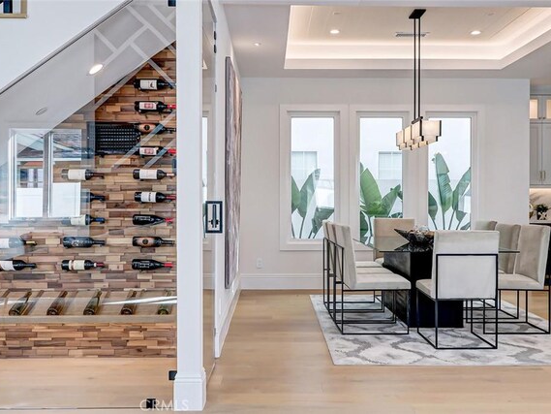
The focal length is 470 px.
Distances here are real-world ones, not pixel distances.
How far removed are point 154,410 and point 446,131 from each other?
532cm

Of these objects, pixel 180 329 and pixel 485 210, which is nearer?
pixel 180 329

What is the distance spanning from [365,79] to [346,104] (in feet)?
1.39

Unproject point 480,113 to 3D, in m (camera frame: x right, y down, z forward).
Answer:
(2.79, -1.26, 6.32)

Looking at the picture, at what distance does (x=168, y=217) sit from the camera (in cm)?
383

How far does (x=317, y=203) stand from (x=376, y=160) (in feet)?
3.26

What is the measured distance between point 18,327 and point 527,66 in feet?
19.9

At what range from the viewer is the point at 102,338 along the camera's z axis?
3.60 metres

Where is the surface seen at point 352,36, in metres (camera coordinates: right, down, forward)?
(0.92, -2.03, 5.57)

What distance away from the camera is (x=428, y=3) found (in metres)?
3.50

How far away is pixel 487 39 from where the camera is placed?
223 inches

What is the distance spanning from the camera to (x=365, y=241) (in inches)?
247

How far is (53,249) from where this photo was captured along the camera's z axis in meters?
3.75

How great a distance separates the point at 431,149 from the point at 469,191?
0.77m

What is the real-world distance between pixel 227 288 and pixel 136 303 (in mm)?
837

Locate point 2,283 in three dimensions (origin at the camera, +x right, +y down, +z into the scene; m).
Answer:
(-2.12, 0.60, 3.66)

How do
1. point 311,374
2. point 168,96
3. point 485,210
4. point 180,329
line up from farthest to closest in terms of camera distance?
point 485,210 → point 168,96 → point 311,374 → point 180,329

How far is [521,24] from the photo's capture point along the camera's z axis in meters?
5.21

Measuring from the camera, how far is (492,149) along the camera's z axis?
6.33 metres

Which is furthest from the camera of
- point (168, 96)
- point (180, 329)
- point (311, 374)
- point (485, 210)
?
point (485, 210)

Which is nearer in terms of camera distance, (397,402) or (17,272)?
(397,402)

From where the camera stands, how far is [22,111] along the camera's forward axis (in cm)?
358

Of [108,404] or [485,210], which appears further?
[485,210]
